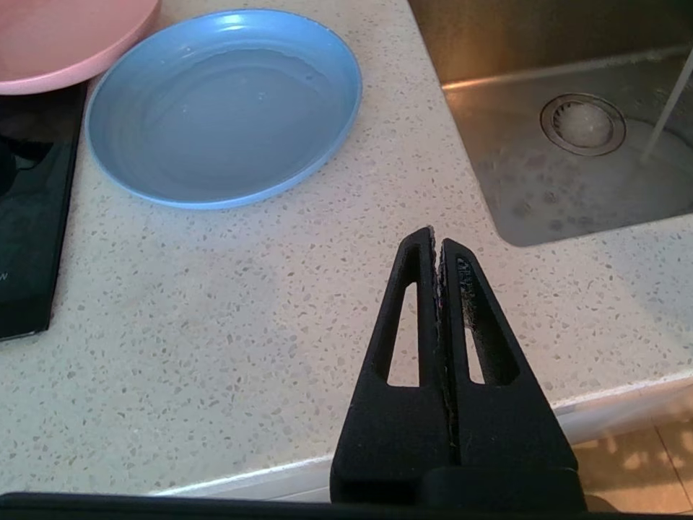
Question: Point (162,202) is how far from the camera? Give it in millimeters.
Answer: Roughly 326 millimeters from the viewpoint.

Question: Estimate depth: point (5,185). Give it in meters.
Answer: That's 0.369 meters.

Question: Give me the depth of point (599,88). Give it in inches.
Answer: Roughly 24.1 inches.

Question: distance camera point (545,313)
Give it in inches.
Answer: Maybe 10.8 inches.

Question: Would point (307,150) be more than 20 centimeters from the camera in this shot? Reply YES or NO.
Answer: YES

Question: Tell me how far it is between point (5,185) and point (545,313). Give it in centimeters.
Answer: Close to 39.7 centimeters.

